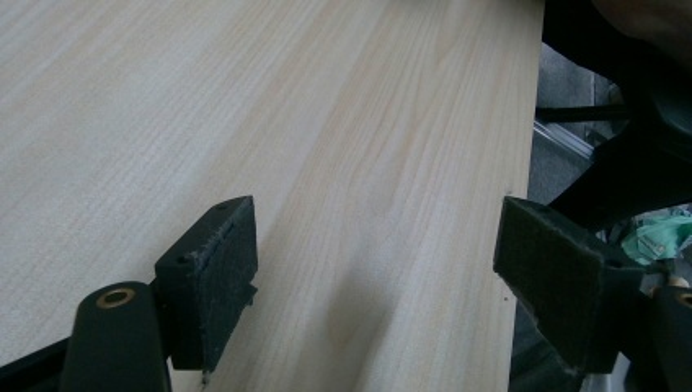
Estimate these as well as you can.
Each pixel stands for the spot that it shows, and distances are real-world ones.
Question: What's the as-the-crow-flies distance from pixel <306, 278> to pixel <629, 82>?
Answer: approx 31.5 centimeters

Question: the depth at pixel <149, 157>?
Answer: I'd estimate 12.1 centimeters.

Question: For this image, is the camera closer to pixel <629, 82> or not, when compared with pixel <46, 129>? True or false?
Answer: False.

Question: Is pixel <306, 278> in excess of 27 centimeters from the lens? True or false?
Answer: False.

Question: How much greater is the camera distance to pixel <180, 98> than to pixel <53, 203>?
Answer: Just about 2.8 centimeters.

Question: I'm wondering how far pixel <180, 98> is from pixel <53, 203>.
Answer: That's roughly 5.5 centimeters.

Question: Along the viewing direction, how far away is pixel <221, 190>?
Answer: The depth is 12.5 centimeters.

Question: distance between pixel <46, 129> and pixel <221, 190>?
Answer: It's about 5.7 centimeters.

